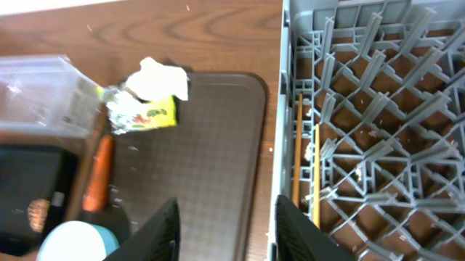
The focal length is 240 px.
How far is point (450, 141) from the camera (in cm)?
28.9
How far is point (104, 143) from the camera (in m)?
0.426
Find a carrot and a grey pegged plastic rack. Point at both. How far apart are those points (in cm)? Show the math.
Carrot: pixel (94, 203), depth ~ 38.5 cm
Grey pegged plastic rack: pixel (399, 37), depth ~ 34.0 cm
Offset in the image plane ~ 53.5 cm
Depth offset = 38.5 - 34.0 = 4.5 cm
Total distance = sqrt(offset in the image plane**2 + depth offset**2) = sqrt(53.5**2 + 4.5**2) = 53.7 cm
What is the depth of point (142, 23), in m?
0.520
